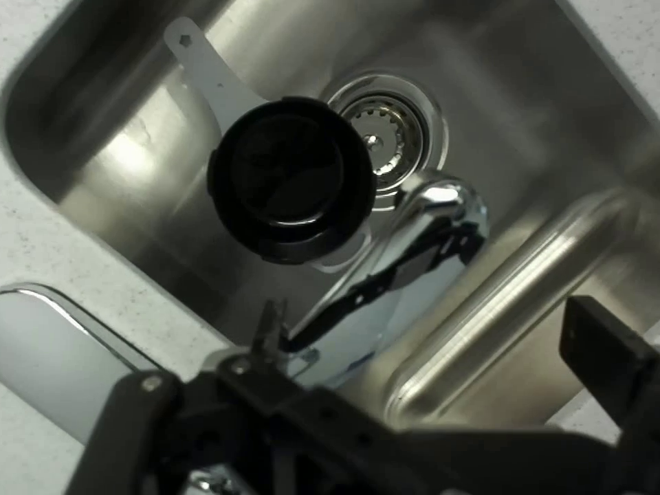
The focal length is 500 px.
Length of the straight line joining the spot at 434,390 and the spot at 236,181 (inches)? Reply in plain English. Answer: The distance separating the spot at 434,390 and the spot at 236,181 is roughly 10.2 in.
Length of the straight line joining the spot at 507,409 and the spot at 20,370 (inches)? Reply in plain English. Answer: The distance separating the spot at 507,409 and the spot at 20,370 is roughly 14.1 in.
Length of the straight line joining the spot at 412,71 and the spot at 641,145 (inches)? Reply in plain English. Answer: The distance separating the spot at 412,71 and the spot at 641,145 is roughly 7.0 in.
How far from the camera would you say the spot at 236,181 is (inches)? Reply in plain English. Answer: The spot at 236,181 appears at a camera distance of 13.7 in.
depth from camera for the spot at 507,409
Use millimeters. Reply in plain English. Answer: Relative to the camera, the spot at 507,409 sits at a depth of 426 mm.
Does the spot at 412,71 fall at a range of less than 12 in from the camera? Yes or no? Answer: no
